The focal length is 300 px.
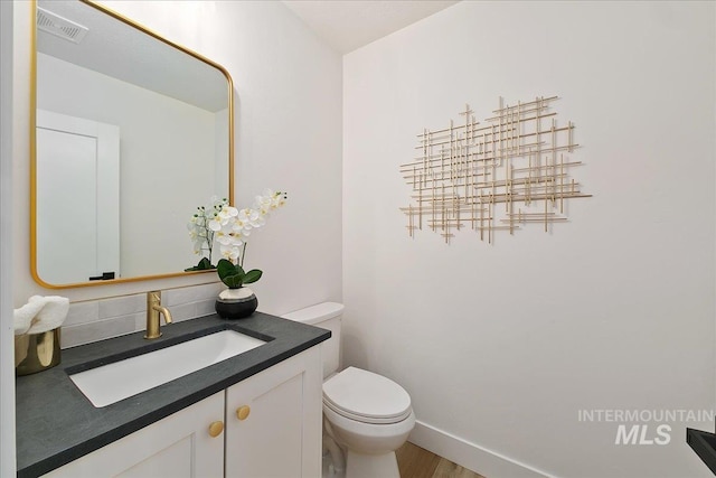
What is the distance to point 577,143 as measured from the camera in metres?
1.31

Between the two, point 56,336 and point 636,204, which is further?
point 636,204

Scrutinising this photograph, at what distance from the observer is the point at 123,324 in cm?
105

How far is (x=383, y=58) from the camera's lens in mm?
1886

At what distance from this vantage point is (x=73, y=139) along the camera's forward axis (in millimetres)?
961

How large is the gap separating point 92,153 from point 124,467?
947 mm

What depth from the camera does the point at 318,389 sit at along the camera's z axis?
3.58 feet

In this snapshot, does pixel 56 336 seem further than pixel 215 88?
No

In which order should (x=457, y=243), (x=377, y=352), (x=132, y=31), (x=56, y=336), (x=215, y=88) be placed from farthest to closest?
1. (x=377, y=352)
2. (x=457, y=243)
3. (x=215, y=88)
4. (x=132, y=31)
5. (x=56, y=336)

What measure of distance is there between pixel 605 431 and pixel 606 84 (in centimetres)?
147

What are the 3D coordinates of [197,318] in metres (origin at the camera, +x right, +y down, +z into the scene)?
(-0.68, 0.33, 1.25)

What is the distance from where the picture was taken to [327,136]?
195cm

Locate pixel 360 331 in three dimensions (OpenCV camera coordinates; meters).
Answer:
(0.02, 0.63, 2.02)

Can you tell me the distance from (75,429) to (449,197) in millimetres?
1615

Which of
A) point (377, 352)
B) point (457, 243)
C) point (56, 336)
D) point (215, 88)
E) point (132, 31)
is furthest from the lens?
point (377, 352)

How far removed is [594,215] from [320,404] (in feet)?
4.50

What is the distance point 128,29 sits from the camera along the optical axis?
3.51 ft

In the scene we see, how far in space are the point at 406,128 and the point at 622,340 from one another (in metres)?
1.47

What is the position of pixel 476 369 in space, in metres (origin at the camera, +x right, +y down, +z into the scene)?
(0.62, 0.69, 1.57)

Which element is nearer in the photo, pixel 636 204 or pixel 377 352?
pixel 636 204

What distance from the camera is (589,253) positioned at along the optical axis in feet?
4.24

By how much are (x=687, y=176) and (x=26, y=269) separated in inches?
88.9

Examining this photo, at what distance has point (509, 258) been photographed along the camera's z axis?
4.84 ft
